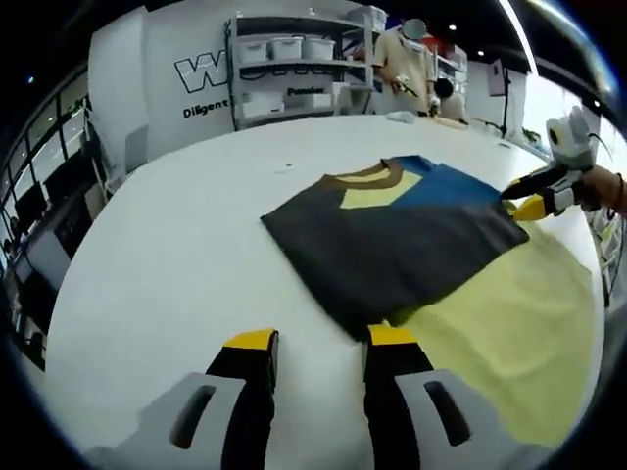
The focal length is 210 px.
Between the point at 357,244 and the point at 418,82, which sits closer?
the point at 357,244

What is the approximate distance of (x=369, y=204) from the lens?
0.758 ft

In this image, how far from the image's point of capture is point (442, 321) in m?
0.12

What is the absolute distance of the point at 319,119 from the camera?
82.5 centimetres

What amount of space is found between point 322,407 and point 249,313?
0.08 meters

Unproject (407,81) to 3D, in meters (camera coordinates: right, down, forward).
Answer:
(0.604, -1.039, 1.029)

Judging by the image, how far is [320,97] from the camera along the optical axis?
6.303 feet

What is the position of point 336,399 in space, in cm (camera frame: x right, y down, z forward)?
(1.0, 9.2, 8.9)

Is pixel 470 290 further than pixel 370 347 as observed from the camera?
Yes

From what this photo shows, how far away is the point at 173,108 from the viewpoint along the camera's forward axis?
1.55 m

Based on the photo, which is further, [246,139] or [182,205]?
[246,139]

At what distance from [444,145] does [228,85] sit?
2367 millimetres

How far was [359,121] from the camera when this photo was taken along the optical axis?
76.3 cm

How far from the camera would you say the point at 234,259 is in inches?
7.00

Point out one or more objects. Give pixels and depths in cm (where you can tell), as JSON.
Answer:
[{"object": "garment", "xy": [393, 240], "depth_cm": 18.0}, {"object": "white desk", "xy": [176, 255], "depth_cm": 18.5}, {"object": "person", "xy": [407, 65]}, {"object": "pale yellow template", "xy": [510, 332]}]

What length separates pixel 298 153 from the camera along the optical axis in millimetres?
411

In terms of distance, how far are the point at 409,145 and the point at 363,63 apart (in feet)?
7.07

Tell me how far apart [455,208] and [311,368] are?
24.2 centimetres
